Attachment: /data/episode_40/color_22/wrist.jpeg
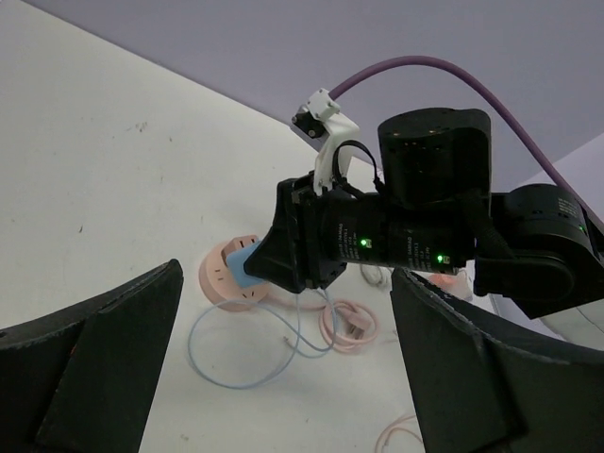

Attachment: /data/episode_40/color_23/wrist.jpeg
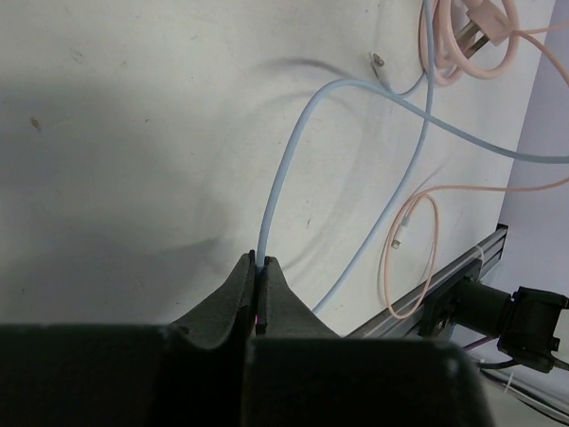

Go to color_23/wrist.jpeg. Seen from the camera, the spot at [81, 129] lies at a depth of 0.117 m.
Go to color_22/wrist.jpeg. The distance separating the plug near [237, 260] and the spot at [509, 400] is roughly 0.346 m.
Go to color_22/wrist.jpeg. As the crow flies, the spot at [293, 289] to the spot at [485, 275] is 0.163 m.
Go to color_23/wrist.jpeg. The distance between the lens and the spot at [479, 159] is 0.465 m.
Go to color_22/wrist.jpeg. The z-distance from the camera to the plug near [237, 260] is 0.394 m.
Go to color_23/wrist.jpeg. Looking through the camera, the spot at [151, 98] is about 0.132 m away.
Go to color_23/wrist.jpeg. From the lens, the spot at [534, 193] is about 0.676 m away.
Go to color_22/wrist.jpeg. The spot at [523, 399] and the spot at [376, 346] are 0.605 m apart.
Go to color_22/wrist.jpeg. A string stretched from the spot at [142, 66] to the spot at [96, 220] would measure 0.346 m.
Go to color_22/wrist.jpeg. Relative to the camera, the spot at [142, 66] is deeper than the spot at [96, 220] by 0.191 m.
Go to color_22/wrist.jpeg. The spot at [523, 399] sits 0.061 m from the camera.
